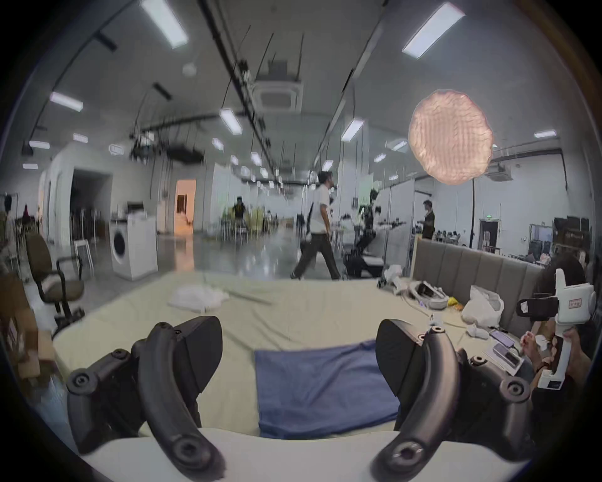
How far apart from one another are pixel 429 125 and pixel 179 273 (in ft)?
7.858

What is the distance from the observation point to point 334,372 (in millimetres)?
427

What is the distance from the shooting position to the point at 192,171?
6.250 m

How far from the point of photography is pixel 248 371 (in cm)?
40.9

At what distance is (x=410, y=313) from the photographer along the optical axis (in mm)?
782

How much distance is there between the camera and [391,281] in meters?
1.126

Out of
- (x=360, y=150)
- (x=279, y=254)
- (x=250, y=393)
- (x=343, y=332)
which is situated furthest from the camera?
(x=360, y=150)

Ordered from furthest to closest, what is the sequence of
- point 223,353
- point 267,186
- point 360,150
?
1. point 267,186
2. point 360,150
3. point 223,353

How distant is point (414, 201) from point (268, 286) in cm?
281.2

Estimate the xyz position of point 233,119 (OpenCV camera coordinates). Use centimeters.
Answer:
(-175.0, -314.1, 366.3)

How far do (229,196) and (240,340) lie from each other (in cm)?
737.8

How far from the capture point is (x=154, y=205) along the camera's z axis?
5601 mm

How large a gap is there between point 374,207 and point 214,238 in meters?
5.318

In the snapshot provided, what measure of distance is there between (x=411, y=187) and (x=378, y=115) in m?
4.584

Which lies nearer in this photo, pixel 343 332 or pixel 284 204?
pixel 343 332

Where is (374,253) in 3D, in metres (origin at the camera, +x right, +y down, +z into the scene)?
(1.871, 0.298, 4.284)

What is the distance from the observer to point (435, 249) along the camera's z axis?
42.96 inches

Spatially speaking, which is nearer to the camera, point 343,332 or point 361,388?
point 361,388

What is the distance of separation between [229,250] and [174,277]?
342.7cm

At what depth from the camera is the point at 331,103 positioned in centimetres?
495.0

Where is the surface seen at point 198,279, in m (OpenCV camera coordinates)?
(-0.692, 0.253, 1.057)

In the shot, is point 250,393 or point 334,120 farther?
point 334,120

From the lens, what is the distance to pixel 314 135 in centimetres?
709.7
